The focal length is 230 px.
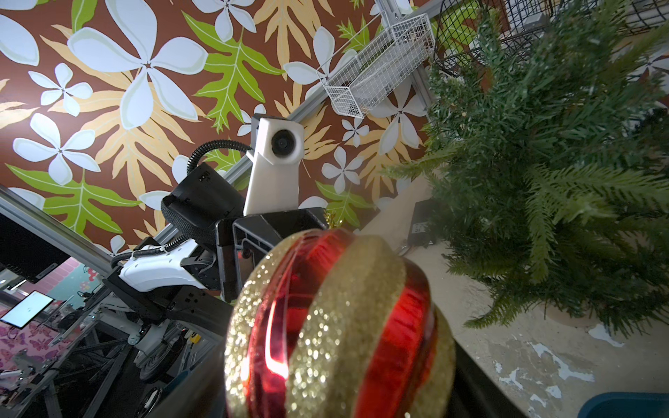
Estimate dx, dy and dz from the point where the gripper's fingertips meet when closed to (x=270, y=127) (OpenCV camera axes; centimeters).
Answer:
(-4.8, -10.8, 8.5)

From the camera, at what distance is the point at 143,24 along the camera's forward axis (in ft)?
1.735

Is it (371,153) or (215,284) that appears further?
(371,153)

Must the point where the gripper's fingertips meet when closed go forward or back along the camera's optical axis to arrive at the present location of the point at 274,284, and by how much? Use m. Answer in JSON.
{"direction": "back", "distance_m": 0.029}

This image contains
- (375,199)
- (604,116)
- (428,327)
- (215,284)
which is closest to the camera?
(428,327)

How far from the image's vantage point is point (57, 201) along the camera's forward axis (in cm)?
56.2

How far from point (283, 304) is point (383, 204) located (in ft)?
2.781

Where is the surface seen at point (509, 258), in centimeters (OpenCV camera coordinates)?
(18.3, 4.9, 24.3)

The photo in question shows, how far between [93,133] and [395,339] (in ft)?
2.575

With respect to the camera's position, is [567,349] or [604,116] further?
[567,349]

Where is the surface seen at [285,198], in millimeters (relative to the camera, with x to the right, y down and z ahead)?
(-45, -9, 222)

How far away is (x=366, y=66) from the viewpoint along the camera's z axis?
696 mm

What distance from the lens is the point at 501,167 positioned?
0.735 feet

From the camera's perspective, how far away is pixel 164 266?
342 millimetres

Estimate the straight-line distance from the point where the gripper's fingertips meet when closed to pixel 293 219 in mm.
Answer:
123

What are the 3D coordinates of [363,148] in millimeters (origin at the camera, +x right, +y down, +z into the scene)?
(103, -190, 797)

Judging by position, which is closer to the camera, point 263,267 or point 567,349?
point 263,267

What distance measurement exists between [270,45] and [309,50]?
10.6 centimetres

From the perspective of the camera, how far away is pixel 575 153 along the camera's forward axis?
0.635 ft

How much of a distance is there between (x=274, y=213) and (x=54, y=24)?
70.0 centimetres

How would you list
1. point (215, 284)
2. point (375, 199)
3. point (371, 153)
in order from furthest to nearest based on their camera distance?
point (375, 199)
point (371, 153)
point (215, 284)

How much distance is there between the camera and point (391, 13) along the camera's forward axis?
2.223ft

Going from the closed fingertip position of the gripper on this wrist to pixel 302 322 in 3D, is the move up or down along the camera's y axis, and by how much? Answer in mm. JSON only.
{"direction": "up", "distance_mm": 24}

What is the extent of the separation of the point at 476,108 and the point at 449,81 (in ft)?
0.121

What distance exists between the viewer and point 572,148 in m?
0.195

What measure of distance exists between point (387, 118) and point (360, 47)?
21.6 cm

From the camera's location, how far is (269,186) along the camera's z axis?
0.209 m
